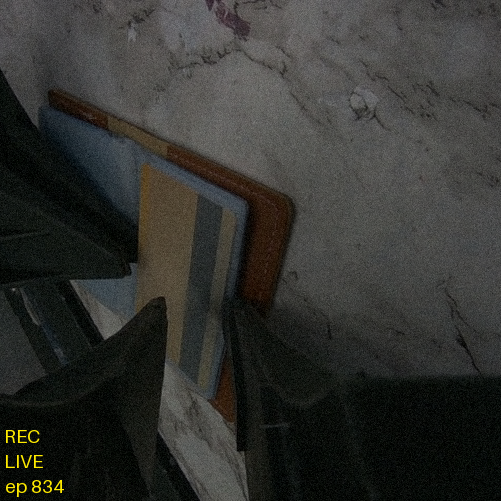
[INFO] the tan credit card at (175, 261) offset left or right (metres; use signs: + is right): -0.010
